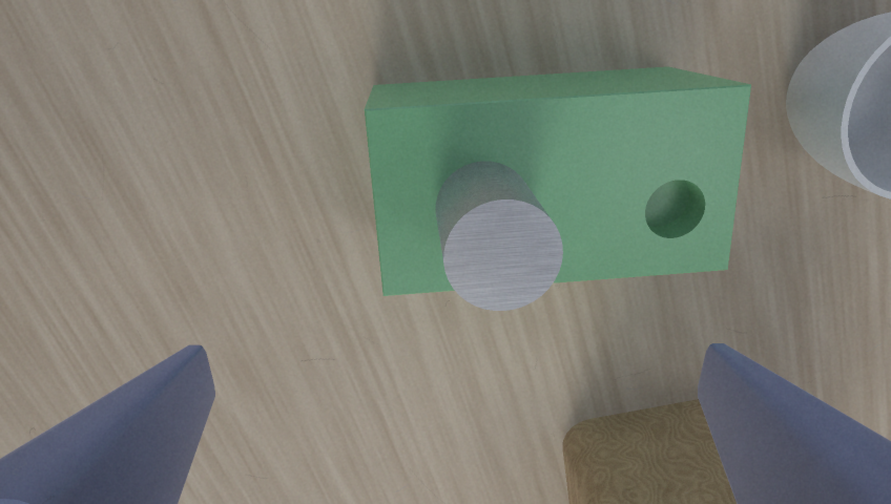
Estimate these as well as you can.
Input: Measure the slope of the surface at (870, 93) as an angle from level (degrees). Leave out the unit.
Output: 0
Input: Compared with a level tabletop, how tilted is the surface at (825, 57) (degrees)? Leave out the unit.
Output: 81
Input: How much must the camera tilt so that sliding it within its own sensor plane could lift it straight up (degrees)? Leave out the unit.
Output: 68
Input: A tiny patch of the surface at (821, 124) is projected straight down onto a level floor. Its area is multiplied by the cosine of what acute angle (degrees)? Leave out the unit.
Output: 88
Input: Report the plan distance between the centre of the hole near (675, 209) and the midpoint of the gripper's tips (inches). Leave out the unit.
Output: 3
